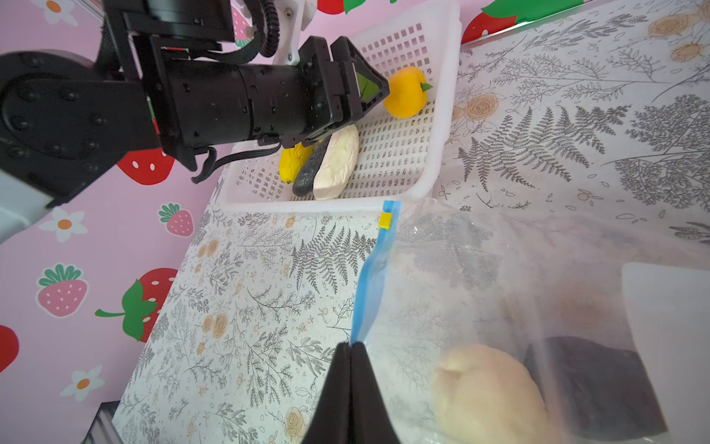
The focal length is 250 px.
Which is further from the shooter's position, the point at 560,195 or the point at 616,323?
the point at 560,195

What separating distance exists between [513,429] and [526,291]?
0.11 metres

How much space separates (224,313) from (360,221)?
299 millimetres

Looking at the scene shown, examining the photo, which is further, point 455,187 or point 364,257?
point 364,257

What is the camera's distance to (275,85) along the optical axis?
202 mm

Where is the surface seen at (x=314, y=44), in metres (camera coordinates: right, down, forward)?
(-0.030, -0.131, 0.202)

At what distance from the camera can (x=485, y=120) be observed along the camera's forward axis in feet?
1.05

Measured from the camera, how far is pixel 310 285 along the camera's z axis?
370 millimetres

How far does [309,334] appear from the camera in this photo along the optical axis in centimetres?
33.6

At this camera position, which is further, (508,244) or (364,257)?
(364,257)

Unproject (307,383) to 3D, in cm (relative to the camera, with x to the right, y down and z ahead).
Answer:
(-5.4, 19.5, 31.0)

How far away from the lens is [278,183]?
472 millimetres

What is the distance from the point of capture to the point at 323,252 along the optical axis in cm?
38.1

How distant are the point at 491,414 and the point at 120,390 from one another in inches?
30.78

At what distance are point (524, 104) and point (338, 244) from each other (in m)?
0.29

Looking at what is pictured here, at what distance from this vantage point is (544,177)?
259mm

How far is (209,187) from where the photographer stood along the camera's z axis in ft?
2.37
